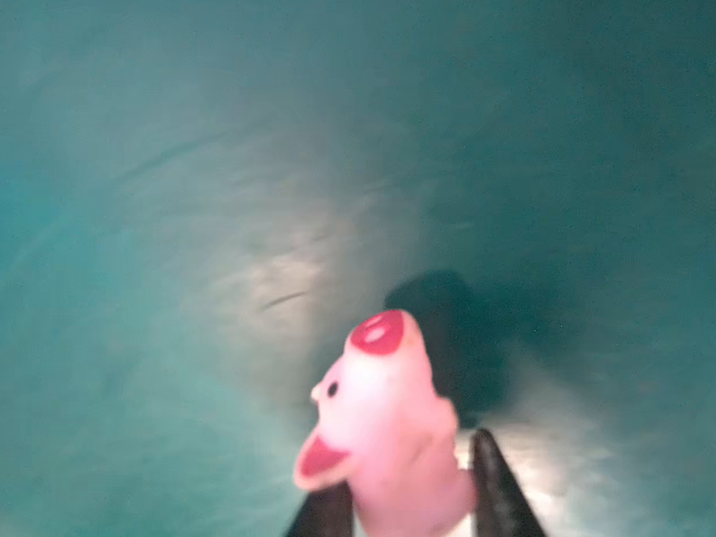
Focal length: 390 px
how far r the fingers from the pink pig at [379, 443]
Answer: Something like 1 inch.
